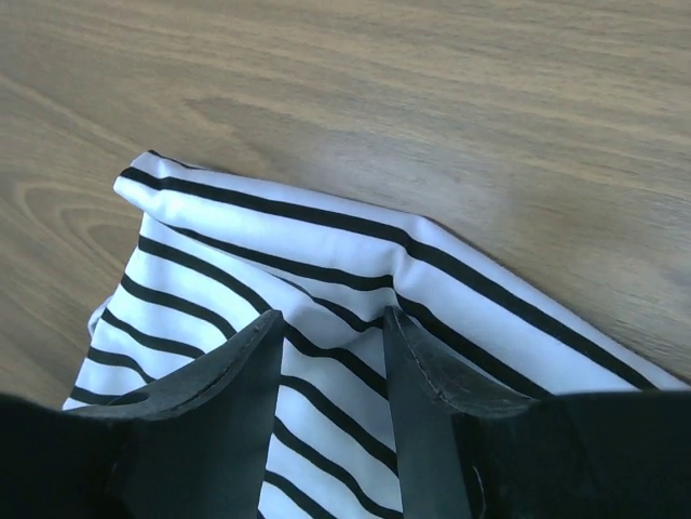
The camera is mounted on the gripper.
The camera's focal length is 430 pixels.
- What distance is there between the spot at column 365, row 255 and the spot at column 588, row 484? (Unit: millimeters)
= 114
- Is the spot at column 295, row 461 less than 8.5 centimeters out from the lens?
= no
